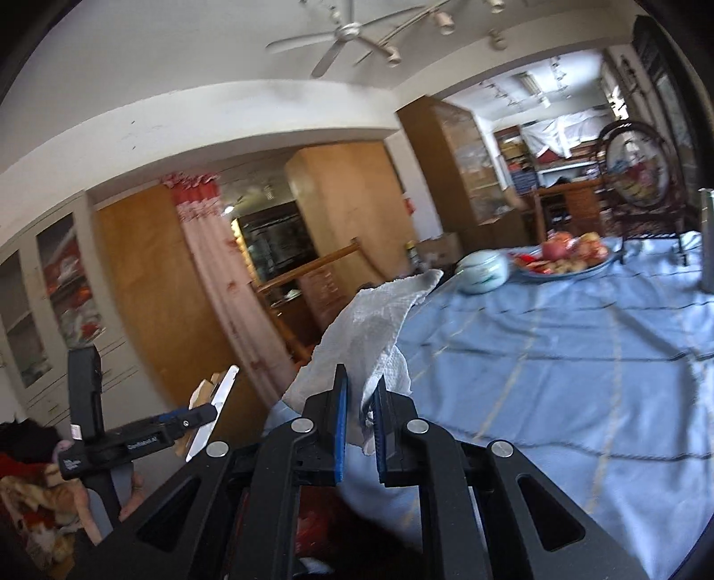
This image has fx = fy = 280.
is there a blue cloth here
Format: JSON
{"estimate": true}
Say the depth of the surface at column 341, row 105. (Unit: inches) Format: JSON
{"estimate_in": 74.2}
Which lies at a shorter distance from the camera: the surface at column 409, row 134 or the surface at column 177, row 124? Format: JSON
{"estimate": "surface at column 177, row 124"}
Estimate how far from the lens the crumpled white paper towel is. (Unit: inches) Format: JSON
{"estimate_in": 4.8}
